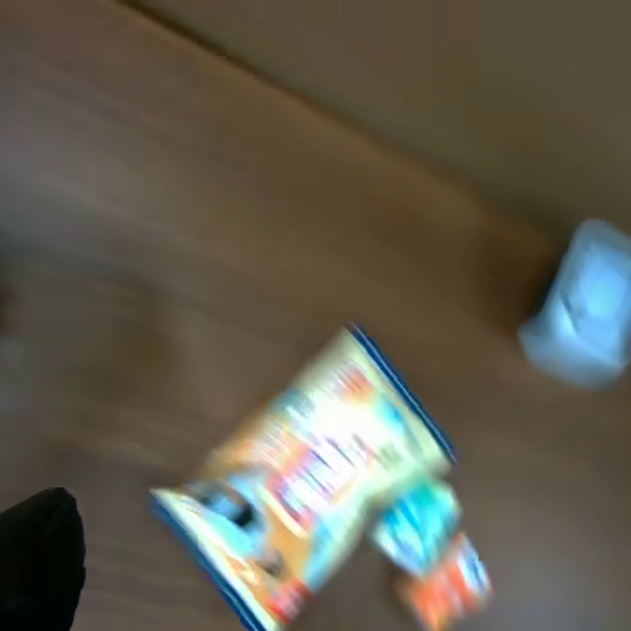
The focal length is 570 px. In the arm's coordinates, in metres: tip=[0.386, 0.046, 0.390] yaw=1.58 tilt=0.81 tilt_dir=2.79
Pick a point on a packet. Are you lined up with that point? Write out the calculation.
Packet: pixel (314, 465)
Where the gripper would land, going straight down: (191, 491)
Offset right in the image: about 0.094 m
Offset up in the image: about 0.021 m
Image right, in the arm's axes = (cos(yaw), sin(yaw)) = (cos(1.58), sin(1.58)) = (-0.009, 1.000)
Image up, in the arm's axes = (-sin(yaw), cos(yaw)) = (-1.000, -0.009)
Move = offset right * image right + offset up * image up = 0.094 * (-0.009, 1.000) + 0.021 * (-1.000, -0.009) = (-0.022, 0.094) m
Goal = tip + move = (0.386, 0.046) + (-0.022, 0.094) = (0.364, 0.140) m
Length of the move = sqrt((-0.022)^2 + 0.094^2) = 0.097 m
Lined up (within 0.02 m)? 0.097 >= 0.02, so no
